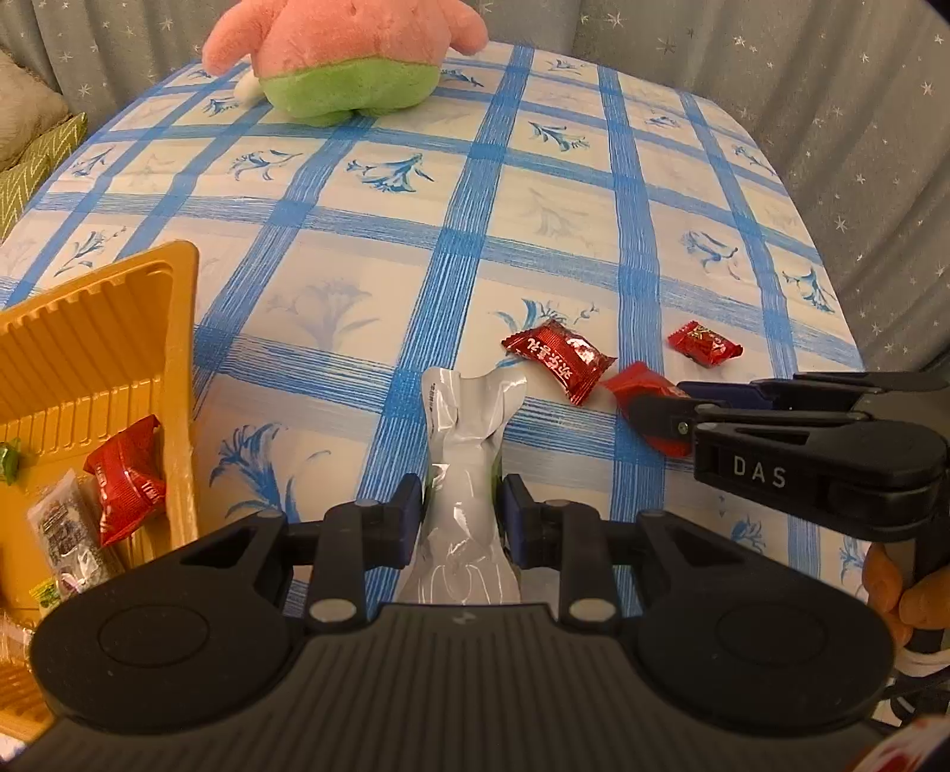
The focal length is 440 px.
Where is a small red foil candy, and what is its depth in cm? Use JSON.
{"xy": [565, 352], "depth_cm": 22.0}
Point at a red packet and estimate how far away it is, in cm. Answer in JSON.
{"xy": [694, 341], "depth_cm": 23.6}
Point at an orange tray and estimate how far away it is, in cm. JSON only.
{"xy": [97, 352], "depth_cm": 17.6}
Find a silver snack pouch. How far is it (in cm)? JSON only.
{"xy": [460, 564], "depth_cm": 12.7}
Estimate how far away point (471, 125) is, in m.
0.35
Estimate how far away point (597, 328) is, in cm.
24.7
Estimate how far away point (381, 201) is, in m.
0.28
